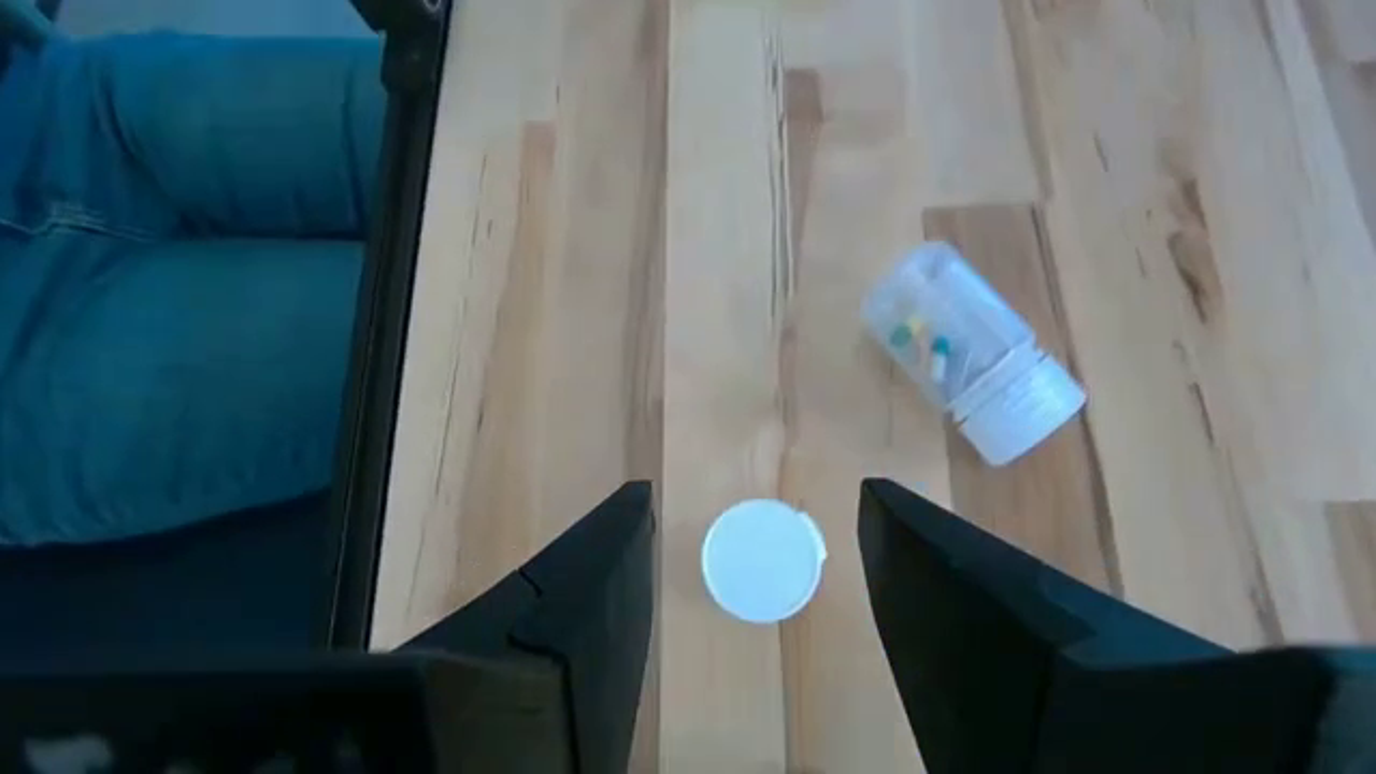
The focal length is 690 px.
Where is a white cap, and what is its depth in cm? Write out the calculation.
Position in the image: (1011, 422)
Edge pixels: (976, 448), (1070, 377)
Apparent size = sqrt((1070 - 976)^2 + (448 - 377)^2) = 118 px
Physical size: about 3.1 cm
Distance from the camera = focal length * physical size / apparent size = 690 * 3.1 / 118 = 18.1 cm
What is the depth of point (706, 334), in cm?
23.3
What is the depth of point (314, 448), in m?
0.420
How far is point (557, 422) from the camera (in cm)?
23.2
